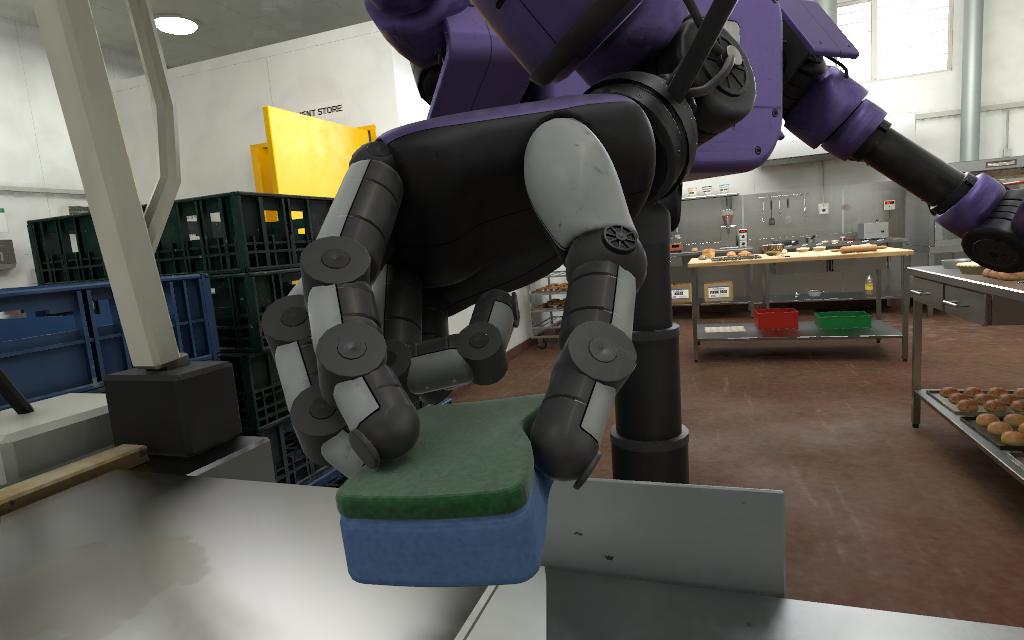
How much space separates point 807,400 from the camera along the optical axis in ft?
12.654

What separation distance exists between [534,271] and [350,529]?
227 mm

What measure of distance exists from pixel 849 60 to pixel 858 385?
5.203m

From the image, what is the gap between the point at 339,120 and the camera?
13.549 ft

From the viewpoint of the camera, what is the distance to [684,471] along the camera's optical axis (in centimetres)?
107.5

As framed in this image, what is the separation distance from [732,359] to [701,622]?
5.083m

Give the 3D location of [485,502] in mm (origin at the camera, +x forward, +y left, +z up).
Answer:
(173, 8, -55)

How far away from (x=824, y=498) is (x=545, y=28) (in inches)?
105.26

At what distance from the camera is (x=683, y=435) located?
1076 millimetres

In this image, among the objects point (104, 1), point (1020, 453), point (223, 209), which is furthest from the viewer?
point (104, 1)

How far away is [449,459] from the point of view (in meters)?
0.203

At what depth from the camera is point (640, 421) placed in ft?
3.466

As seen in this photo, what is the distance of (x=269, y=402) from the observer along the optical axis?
3.109ft

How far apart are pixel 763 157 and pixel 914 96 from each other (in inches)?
308.78

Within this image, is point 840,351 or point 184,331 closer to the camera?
point 184,331

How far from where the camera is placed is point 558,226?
27.8 centimetres

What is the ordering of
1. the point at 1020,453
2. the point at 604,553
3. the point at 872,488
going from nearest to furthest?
the point at 604,553 < the point at 1020,453 < the point at 872,488

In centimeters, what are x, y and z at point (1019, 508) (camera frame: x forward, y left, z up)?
(228.3, -201.8, -74.9)

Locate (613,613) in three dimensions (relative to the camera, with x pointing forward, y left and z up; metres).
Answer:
(0.492, -0.087, -0.251)

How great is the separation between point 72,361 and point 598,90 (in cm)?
68.1

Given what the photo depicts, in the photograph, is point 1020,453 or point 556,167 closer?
point 556,167

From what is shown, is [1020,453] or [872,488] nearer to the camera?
[1020,453]

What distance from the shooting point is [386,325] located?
1.001ft
